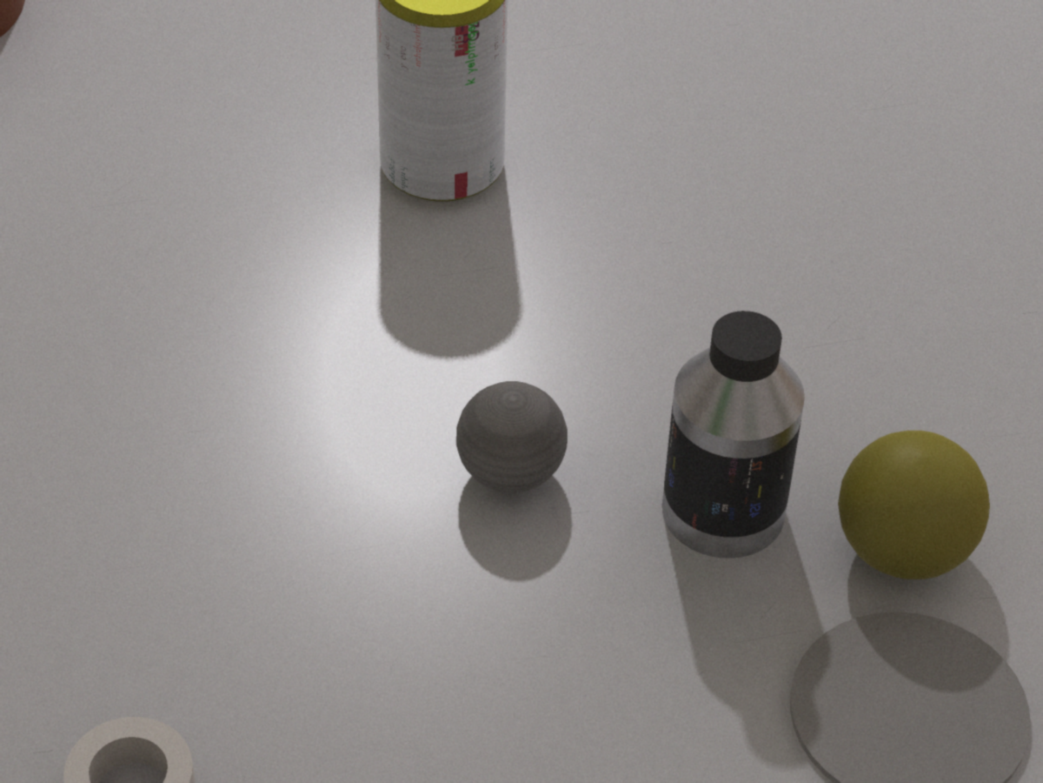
Prompt: How far does point (853, 408) lie from the point of view of this shot?
Response: about 111.6 centimetres

Prompt: How far from the bottle at (733, 440) is the coaster at (908, 704)?
Response: about 13.6 centimetres

Prompt: How far is the bottle at (733, 440) from where the picture was taken?
Response: about 99.2 centimetres

Prompt: So how far away from us is the coaster at (908, 704) in this picture?
Response: about 99.2 centimetres

Prompt: How far does the camera sit from the ball at (511, 437)?
Response: about 103.7 centimetres

Prompt: Could you estimate how far point (903, 700) is from the camera?
Response: about 99.4 centimetres

Prompt: Point (468, 450) — depth?
Response: about 104.7 centimetres

Prompt: How distant is point (771, 578) from the ball at (511, 437)?
Response: about 13.4 centimetres

